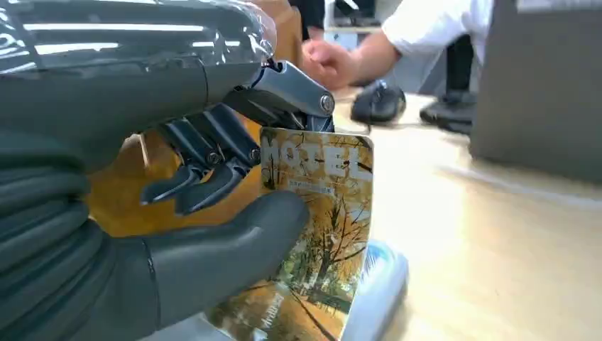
Distance between the spot at pixel (380, 99) and the spot at pixel (380, 114) please
(Unit: cm)
around 2.0 centimetres
how far away is the spot at pixel (380, 99) from the camera in this shot
(Unit: cm)
around 39.9 centimetres
What's the distance from my viewpoint to the spot at pixel (380, 114) (cm)?
around 39.8 centimetres
